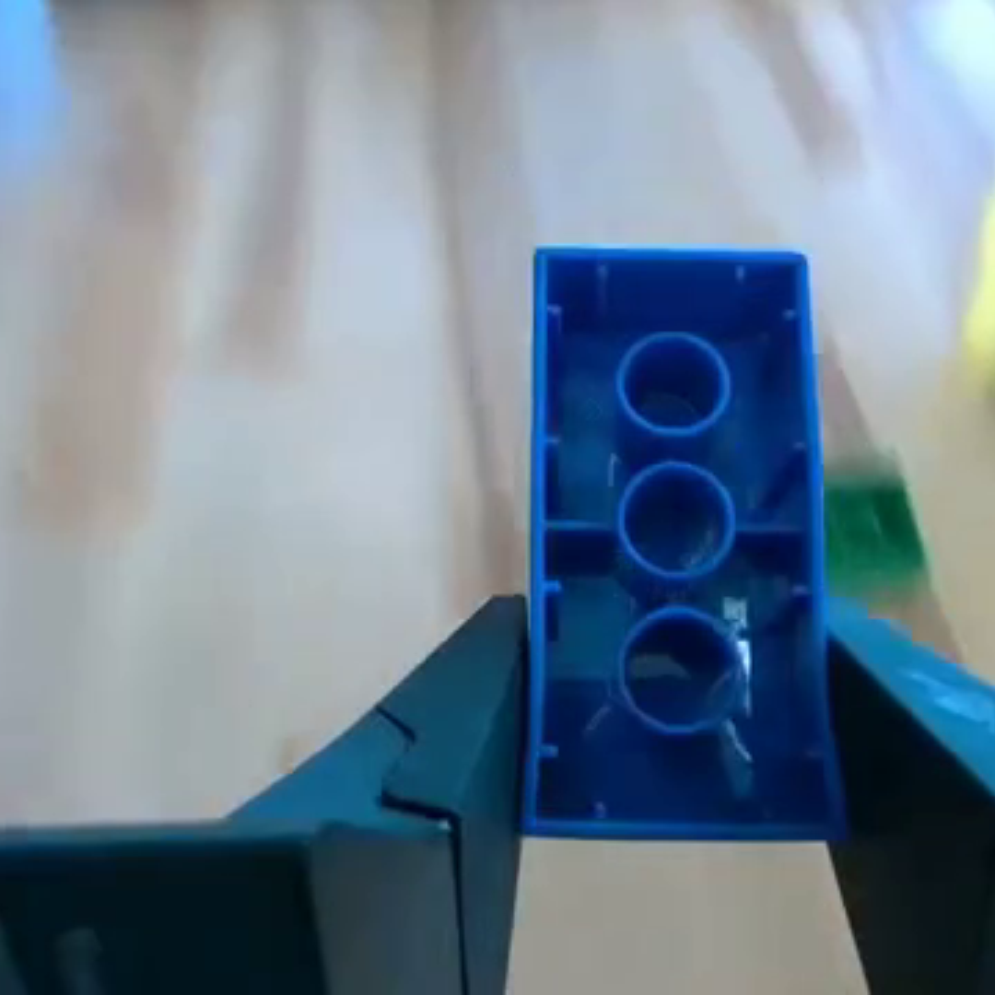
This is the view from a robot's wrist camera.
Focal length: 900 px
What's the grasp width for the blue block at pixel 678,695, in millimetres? 31 millimetres
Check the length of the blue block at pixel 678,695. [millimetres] 64 millimetres
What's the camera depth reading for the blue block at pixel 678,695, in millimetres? 95 millimetres
